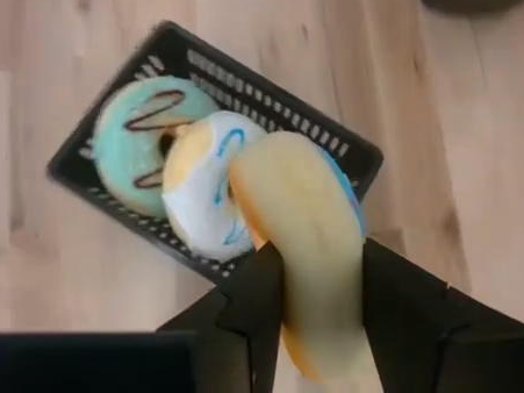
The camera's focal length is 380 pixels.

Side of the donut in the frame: left.
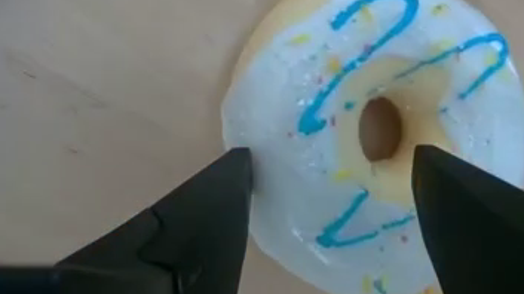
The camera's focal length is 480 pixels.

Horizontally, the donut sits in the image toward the right.
